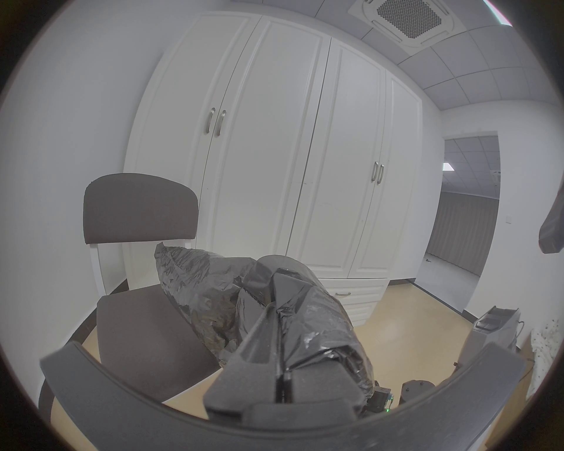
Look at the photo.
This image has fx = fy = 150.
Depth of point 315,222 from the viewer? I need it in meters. ~0.688 metres
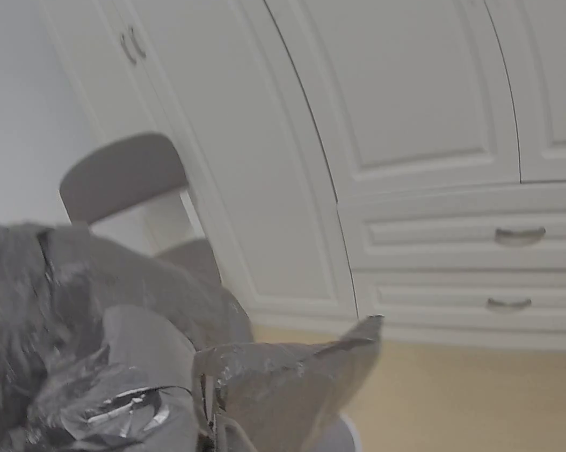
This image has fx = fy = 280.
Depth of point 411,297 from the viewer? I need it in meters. ~0.714 metres
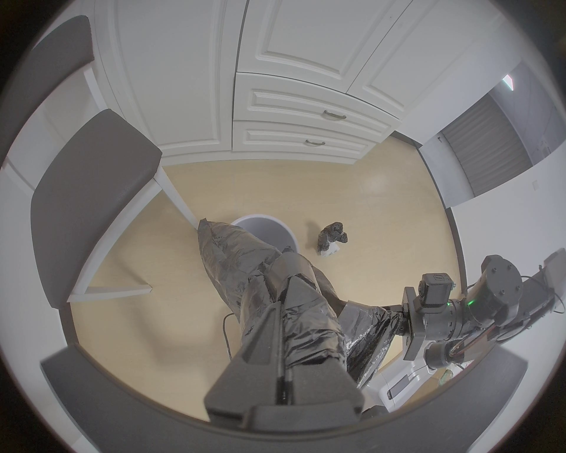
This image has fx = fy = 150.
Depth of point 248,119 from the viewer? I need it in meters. ~0.497 metres
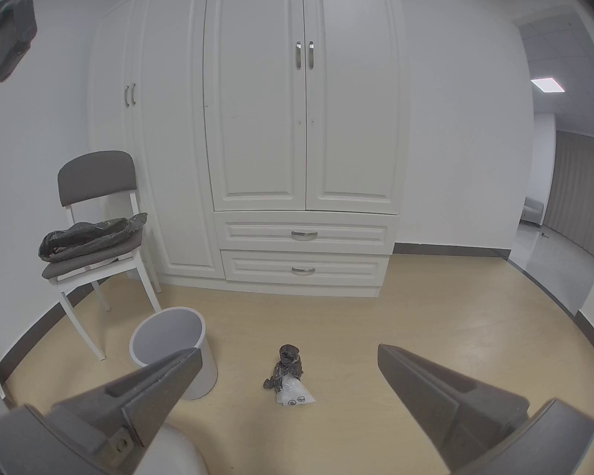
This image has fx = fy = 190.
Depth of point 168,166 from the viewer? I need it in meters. ~0.732 metres
